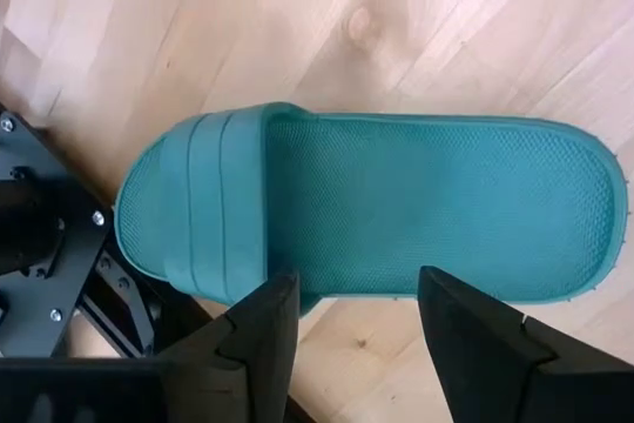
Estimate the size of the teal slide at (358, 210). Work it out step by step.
True size ≈ 25.5 cm
Edges: (119, 195), (624, 227)
Apparent size = √((624 − 119)² + (227 − 195)²) = 506 px
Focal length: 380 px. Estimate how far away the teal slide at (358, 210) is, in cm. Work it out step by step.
Depth = focal length × true size / apparent size = 380 × 25.5 / 506 = 19.2 cm
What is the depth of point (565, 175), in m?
0.150
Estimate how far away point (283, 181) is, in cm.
18.5
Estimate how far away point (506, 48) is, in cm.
17.5
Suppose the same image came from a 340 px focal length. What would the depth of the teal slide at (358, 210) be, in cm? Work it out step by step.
Depth = focal length × true size / apparent size = 340 × 25.5 / 506 = 17.1 cm
